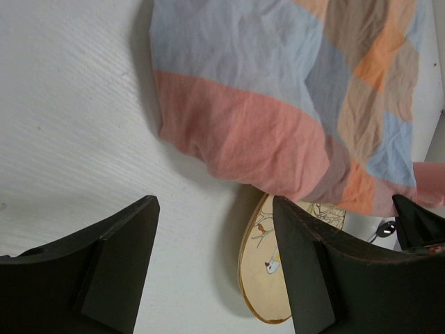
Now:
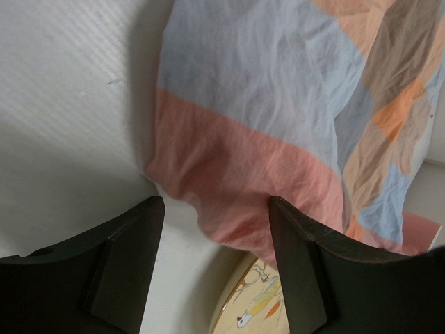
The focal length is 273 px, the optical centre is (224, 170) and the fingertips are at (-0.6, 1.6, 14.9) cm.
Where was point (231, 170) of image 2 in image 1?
[214, 117]
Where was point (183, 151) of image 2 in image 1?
[180, 110]
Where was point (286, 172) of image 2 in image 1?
[261, 116]
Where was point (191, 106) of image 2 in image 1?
[177, 76]
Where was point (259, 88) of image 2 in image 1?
[222, 55]
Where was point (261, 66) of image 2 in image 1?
[223, 40]
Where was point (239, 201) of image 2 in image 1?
[228, 144]
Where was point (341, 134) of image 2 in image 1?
[321, 89]
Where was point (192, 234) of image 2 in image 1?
[207, 186]
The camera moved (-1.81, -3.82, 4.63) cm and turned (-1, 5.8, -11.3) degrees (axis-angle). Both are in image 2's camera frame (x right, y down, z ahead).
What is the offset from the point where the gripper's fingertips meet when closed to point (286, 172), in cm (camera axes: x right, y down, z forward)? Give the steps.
Match in image 1: (261, 116)
Lens distortion: small
Without the rotation = (261, 116) rotated by (1, -5.8, 11.3) degrees = (244, 117)
Shift in y = 117 - 172 = -55 px
Pixels from centre = 117 - 170 = -53 px
Depth = (focal length * move down - pixels from centre * move ahead) / shift = (273 * (-3.82) - (-53) * 4.63) / (-55) = (-1042.86 - (-245.39)) / (-55) = -797.47 / (-55) = 14.5 cm
Right of the camera = (x - centre x) * depth / focal length = (286 - 224) * 14.5 / 273 = 3.3 cm
Down from the camera = (y - centre y) * depth / focal length = (172 - 170) * 14.5 / 273 = 0.1 cm
From the fingertips = (right, down, depth) - fingertips = (3.3, 0.1, 14.5) - (-0.6, 1.6, 14.9) = (3.9, -1.5, -0.4) cm
Would the fingertips close on that exact spot? maybe
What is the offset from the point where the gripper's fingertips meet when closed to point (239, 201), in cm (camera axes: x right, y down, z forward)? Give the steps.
Match in image 1: (228, 144)
Lens distortion: small
Without the rotation = (228, 144) rotated by (1, -5.8, 11.3) degrees = (206, 138)
Shift in y = 138 - 201 = -63 px
Pixels from centre = 138 - 170 = -32 px
Depth = (focal length * move down - pixels from centre * move ahead) / shift = (273 * (-3.82) - (-32) * 4.63) / (-63) = (-1042.86 - (-148.16)) / (-63) = -894.7 / (-63) = 14.2 cm
Right of the camera = (x - centre x) * depth / focal length = (239 - 224) * 14.2 / 273 = 0.8 cm
Down from the camera = (y - centre y) * depth / focal length = (201 - 170) * 14.2 / 273 = 1.6 cm
From the fingertips = (right, down, depth) - fingertips = (0.8, 1.6, 14.2) - (-0.6, 1.6, 14.9) = (1.4, 0.0, -0.7) cm
Would the fingertips close on that exact spot? yes
